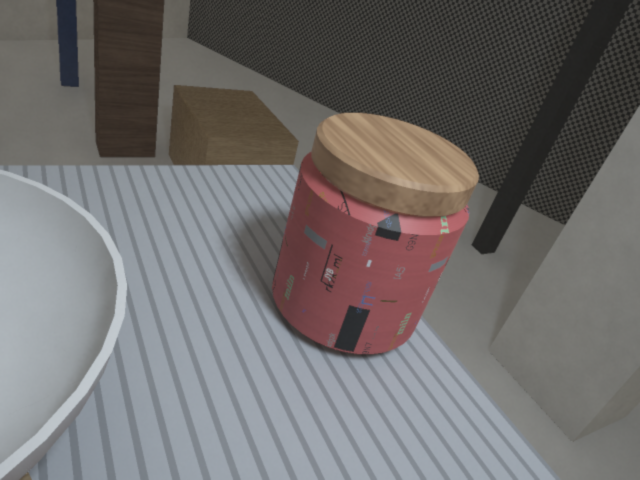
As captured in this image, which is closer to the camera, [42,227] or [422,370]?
[42,227]

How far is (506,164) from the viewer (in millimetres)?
2331

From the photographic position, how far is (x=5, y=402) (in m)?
0.169

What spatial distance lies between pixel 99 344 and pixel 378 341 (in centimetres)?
12.2

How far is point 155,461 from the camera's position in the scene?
17.2 centimetres

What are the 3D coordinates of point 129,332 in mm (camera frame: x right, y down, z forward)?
(-85, 41, 216)

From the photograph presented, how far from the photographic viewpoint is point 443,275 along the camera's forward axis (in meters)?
1.664

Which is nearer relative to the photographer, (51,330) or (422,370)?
(51,330)

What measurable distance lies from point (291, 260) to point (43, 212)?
0.353ft

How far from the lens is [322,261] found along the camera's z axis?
210 mm

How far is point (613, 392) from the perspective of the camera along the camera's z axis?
1.088 meters

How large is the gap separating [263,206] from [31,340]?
17.3 centimetres

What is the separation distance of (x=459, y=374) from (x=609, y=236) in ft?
3.295

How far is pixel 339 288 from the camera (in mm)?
211

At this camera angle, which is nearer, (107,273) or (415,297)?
(107,273)

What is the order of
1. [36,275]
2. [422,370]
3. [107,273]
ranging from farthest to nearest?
[422,370] > [36,275] > [107,273]

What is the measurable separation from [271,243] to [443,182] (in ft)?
0.442

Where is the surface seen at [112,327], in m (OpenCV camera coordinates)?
(-0.065, 0.027, 0.151)

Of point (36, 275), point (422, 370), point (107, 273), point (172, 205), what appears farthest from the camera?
point (172, 205)

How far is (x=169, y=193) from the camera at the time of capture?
1.040 ft

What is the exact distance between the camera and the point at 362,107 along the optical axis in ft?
8.858

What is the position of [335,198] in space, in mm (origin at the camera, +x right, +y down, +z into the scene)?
(6, -17, 197)

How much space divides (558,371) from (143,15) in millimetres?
1595
